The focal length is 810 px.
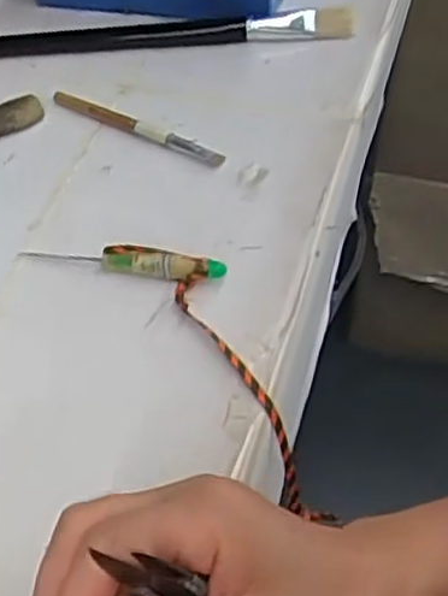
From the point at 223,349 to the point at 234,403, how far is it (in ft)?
0.096

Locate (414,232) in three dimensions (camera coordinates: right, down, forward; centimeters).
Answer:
(25.1, -8.5, 107.3)

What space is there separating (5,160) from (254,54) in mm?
191

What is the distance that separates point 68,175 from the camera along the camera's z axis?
497mm

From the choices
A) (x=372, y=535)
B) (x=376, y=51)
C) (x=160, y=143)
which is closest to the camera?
(x=372, y=535)

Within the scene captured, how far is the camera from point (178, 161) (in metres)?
0.495

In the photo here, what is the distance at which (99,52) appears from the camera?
579mm

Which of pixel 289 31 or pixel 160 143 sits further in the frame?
pixel 289 31

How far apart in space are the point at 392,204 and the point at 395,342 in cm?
31.6

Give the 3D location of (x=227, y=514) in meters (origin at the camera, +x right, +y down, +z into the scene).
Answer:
(0.001, 0.070, 0.258)

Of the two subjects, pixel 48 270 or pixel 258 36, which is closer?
pixel 48 270

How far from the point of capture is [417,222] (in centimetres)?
106.1

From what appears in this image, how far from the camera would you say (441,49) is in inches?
34.20

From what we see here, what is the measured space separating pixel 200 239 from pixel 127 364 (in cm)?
9.1

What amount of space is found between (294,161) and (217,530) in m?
0.287

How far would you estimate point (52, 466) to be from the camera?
375mm

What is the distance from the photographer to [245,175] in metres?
0.488

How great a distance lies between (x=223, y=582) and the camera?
0.255 metres

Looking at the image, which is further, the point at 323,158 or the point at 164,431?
the point at 323,158

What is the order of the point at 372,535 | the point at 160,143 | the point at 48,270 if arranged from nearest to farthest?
the point at 372,535 → the point at 48,270 → the point at 160,143

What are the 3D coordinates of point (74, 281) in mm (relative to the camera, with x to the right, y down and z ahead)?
(-82, -9, 445)

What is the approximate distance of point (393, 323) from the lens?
4.110 ft

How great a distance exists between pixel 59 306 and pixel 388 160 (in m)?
0.661
